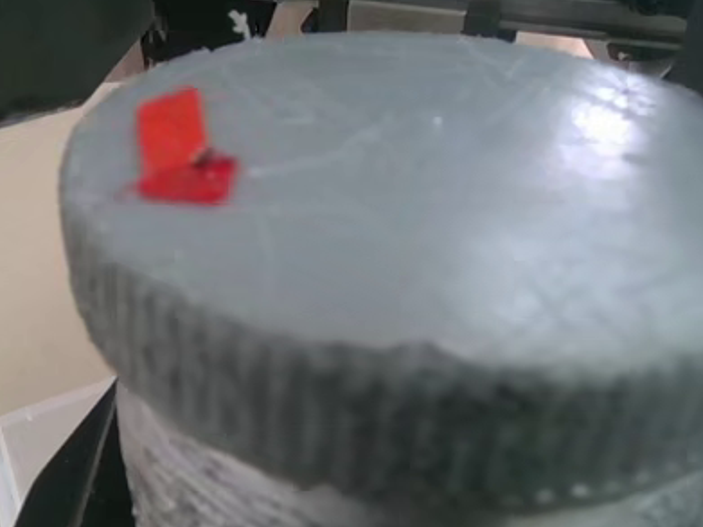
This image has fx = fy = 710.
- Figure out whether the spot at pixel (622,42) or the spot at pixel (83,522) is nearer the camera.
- The spot at pixel (83,522).
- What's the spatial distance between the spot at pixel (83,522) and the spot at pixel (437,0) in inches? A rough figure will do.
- Approx. 3 inches.
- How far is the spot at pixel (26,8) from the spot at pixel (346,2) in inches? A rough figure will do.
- Approx. 2 inches.
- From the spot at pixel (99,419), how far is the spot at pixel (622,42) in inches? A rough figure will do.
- Approx. 3 inches.
